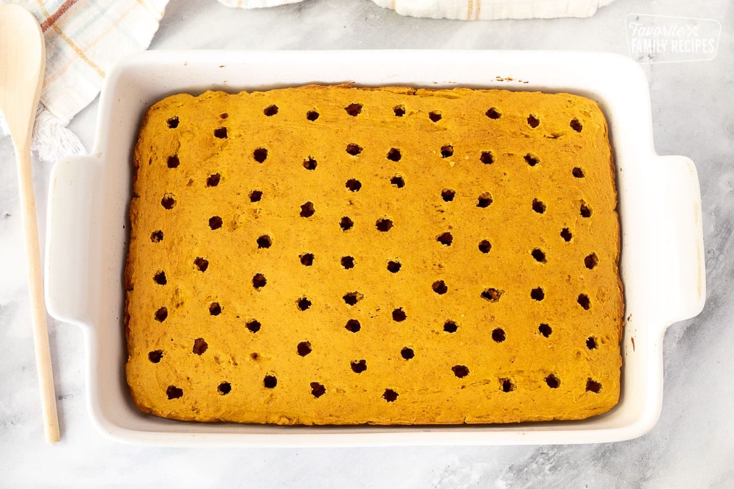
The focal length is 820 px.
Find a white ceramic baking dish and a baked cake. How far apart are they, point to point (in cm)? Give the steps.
White ceramic baking dish: pixel (195, 73), depth ≈ 52.2 cm
Baked cake: pixel (375, 257), depth ≈ 50.5 cm
Gap in the image plane ≈ 16.4 cm
Depth gap = 52.2 − 50.5 = 1.7 cm
Distance = √(gap in the image plane² + depth gap²) = √(16.4² + 1.7²) = 16.5 cm
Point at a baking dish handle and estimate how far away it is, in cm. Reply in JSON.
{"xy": [682, 239], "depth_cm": 48.0}
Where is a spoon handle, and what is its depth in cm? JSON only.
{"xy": [37, 290], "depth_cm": 55.3}
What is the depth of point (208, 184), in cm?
51.4
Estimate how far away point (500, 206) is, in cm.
51.0
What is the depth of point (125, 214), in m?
0.519
